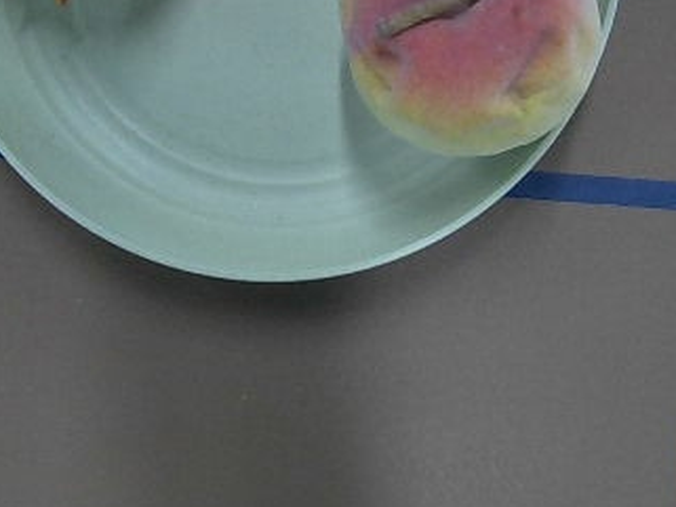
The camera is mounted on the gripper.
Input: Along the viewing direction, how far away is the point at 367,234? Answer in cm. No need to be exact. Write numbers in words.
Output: thirty-three centimetres
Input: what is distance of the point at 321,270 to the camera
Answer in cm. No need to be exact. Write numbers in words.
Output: thirty-two centimetres
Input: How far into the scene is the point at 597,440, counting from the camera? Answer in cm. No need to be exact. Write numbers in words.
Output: thirty-five centimetres
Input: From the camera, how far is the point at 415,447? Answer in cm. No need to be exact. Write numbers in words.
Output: thirty-six centimetres
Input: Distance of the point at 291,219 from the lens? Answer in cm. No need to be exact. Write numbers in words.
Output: thirty-four centimetres
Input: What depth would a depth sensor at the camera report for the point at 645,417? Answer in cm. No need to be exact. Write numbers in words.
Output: thirty-five centimetres
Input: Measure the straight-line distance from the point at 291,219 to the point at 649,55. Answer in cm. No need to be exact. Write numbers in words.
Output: fourteen centimetres
